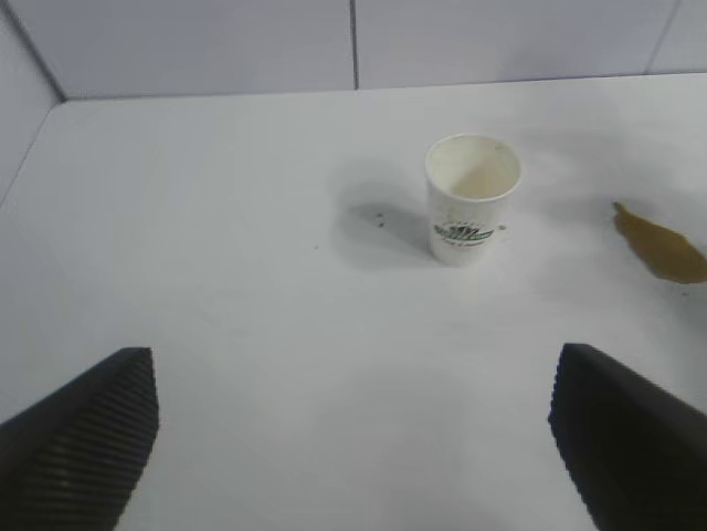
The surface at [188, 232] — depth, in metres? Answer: 0.618 m.
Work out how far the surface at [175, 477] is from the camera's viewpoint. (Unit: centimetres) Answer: 45.8 cm.
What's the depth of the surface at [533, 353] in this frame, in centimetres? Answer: 52.4 cm.
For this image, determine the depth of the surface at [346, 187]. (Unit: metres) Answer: 0.659 m.
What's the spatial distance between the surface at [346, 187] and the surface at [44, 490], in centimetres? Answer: 58.8 cm.
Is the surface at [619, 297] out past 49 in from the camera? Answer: No.
